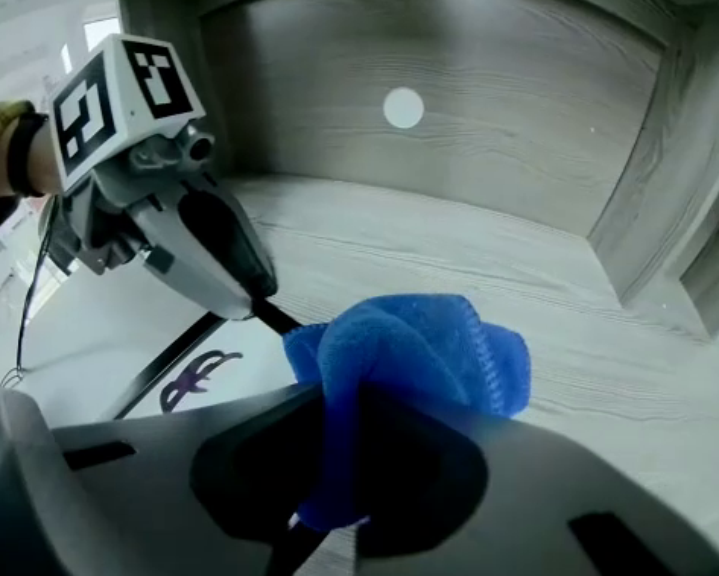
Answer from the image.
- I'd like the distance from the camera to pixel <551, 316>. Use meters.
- 0.176 m.
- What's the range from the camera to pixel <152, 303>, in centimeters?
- 17.4 cm.
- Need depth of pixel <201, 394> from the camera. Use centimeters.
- 12.8 cm.
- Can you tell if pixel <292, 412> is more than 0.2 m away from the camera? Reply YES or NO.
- NO.
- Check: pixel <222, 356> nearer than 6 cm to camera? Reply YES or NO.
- NO.
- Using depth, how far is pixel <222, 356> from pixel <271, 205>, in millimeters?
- 211 mm.
